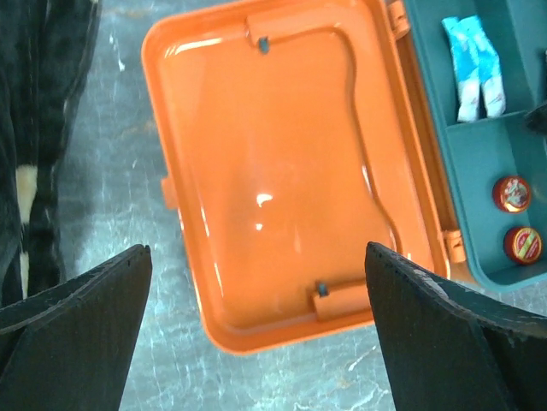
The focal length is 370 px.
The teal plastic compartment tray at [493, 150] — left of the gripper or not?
no
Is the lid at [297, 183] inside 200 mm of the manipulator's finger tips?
yes
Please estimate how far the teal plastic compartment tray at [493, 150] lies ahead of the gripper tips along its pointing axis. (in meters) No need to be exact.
About 0.11 m, forward only.
